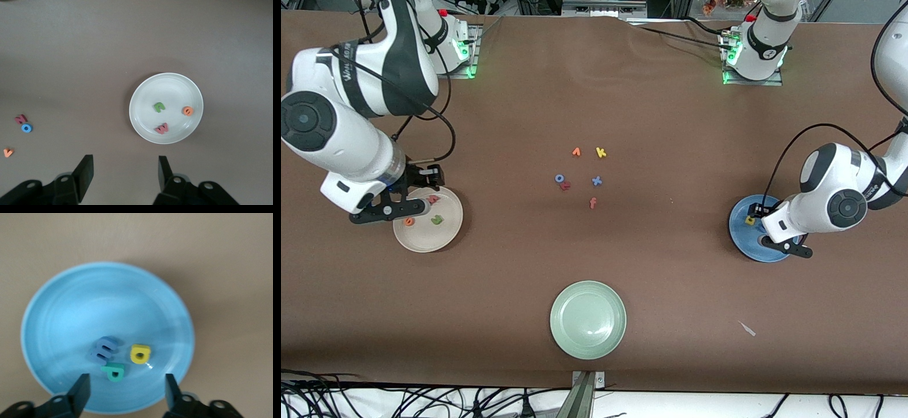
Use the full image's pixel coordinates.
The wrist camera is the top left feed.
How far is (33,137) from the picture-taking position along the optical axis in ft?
1.534

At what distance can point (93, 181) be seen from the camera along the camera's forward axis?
1.695ft

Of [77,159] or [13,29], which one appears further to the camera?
[77,159]

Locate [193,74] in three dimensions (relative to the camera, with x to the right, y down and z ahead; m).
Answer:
(0.149, -0.076, 0.438)

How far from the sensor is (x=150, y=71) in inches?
16.97

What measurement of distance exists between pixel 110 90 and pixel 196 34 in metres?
0.260

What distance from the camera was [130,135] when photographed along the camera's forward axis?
1.571 feet

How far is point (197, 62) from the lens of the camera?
43.0cm

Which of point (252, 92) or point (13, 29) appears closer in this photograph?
point (13, 29)

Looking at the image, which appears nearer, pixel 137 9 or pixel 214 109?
pixel 137 9

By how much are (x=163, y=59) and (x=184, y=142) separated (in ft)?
0.824

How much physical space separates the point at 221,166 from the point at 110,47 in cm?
48.9

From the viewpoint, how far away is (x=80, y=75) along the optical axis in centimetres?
42.6

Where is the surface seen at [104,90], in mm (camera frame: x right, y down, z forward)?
(-87, -33, 440)

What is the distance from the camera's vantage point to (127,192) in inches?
20.98

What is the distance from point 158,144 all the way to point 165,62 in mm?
238

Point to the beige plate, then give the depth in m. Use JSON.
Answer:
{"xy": [170, 91], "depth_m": 0.442}

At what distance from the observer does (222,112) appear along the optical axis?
471mm
